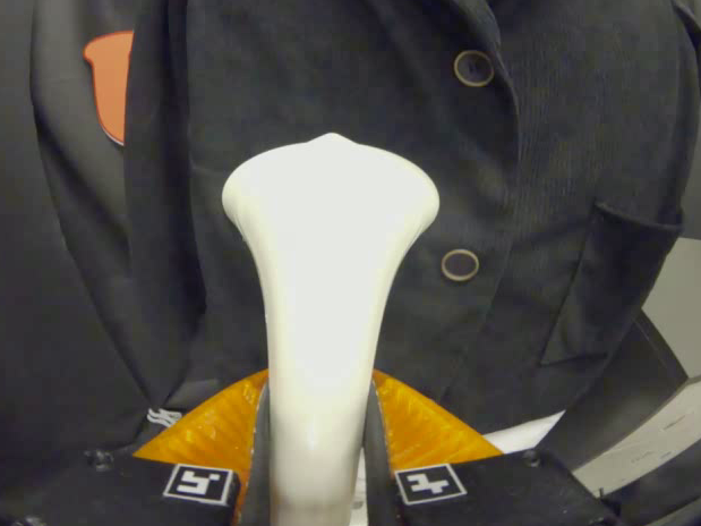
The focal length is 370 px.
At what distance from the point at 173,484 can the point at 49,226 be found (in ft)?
2.813

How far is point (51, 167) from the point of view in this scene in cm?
59.8

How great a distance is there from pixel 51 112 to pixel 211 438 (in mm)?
846

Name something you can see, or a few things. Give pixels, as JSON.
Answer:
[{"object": "white garment steamer", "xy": [325, 270]}, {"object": "patch pocket", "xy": [608, 279]}, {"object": "dark corduroy jacket", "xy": [314, 19]}]

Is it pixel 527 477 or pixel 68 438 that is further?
pixel 68 438

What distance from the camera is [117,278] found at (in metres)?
0.757

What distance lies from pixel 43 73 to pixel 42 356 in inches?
30.55

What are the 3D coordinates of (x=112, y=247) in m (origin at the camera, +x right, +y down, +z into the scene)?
(-0.542, -0.032, 0.726)

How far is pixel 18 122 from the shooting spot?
504 millimetres

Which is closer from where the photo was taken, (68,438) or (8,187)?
(8,187)

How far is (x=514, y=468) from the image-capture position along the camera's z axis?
0.072 meters

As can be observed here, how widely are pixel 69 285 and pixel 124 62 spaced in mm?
588

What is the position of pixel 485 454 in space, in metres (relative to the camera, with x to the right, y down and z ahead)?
(0.039, 0.063, 0.088)

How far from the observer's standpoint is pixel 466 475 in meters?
0.072

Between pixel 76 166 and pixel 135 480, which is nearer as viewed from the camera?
pixel 135 480

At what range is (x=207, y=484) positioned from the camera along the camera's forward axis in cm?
6.6

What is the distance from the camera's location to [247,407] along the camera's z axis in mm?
114

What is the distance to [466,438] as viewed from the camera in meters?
0.097
